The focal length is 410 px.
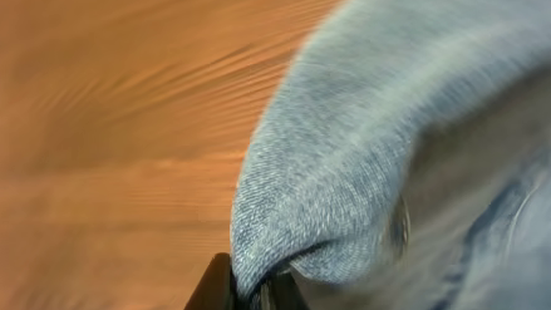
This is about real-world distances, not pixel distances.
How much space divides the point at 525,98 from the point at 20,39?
710 mm

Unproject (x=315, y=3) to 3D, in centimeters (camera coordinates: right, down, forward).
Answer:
(4.3, -16.2, 42.9)

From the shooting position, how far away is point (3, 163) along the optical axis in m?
0.608

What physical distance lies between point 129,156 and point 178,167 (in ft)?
0.259

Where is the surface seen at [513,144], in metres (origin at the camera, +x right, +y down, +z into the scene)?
(0.145, -0.007, 0.257)

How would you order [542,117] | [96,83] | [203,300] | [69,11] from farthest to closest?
1. [69,11]
2. [96,83]
3. [542,117]
4. [203,300]

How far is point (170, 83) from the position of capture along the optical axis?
49.5cm

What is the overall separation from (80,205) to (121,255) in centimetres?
9.7

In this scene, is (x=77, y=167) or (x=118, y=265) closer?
(x=118, y=265)

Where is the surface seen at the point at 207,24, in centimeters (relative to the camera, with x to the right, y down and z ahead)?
(-8.3, -15.9, 48.3)

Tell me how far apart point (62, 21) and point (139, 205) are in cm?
33.5

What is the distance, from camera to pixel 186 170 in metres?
0.466

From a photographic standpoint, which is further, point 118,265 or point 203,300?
point 118,265

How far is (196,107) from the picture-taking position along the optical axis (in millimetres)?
473

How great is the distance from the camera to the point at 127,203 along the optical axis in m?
0.495

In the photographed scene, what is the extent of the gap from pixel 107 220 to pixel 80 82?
8.13 inches

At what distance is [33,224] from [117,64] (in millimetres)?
257

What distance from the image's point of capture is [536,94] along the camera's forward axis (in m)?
0.255

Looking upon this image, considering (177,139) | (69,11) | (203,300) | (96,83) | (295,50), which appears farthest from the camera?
(69,11)

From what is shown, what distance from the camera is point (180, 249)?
456 mm

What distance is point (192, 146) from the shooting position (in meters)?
0.467

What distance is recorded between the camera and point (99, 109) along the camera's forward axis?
538 millimetres

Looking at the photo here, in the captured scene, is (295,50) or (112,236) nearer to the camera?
(295,50)
